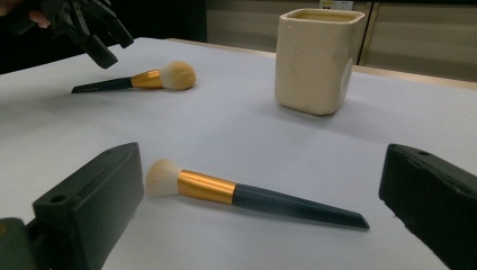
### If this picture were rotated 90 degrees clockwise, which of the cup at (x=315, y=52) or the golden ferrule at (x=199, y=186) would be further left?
the golden ferrule

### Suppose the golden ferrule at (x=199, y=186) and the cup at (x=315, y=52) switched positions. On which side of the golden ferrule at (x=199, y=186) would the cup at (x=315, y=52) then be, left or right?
left

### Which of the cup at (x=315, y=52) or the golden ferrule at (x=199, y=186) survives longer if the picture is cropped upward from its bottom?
the cup

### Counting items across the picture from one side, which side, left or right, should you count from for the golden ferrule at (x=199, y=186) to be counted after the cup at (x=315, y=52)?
right

